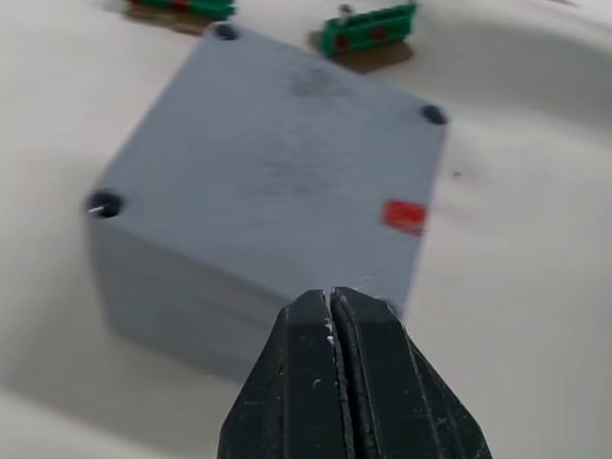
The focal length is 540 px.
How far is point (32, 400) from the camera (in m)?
0.141
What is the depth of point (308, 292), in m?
0.100
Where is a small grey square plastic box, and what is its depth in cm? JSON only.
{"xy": [247, 192], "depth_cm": 12.3}
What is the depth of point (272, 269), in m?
0.113
